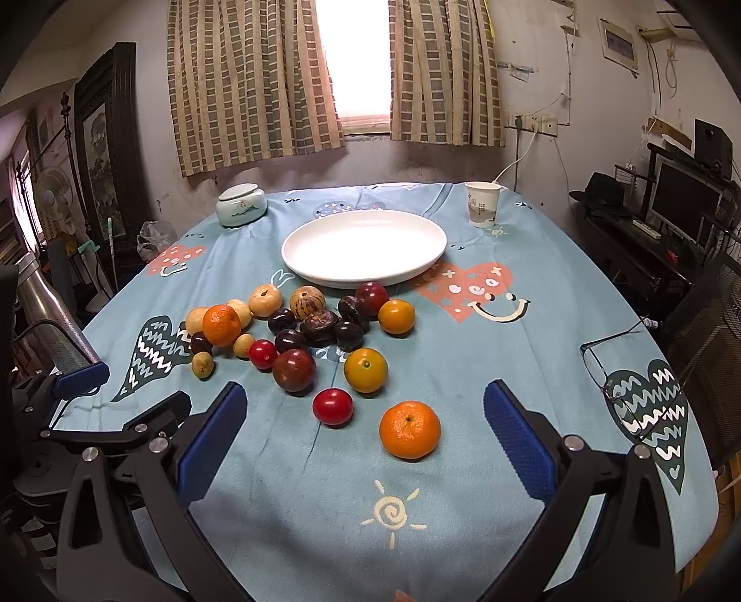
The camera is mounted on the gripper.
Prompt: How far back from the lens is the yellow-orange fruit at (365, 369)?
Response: 22.8 centimeters.

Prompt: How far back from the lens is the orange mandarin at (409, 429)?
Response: 18.3 centimeters.

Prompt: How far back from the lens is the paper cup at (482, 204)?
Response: 49.0 centimeters.

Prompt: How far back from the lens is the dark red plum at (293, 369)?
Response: 23.8 centimeters.

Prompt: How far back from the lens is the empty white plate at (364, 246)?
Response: 47.1 centimeters.

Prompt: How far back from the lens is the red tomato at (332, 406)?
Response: 21.3 centimeters.

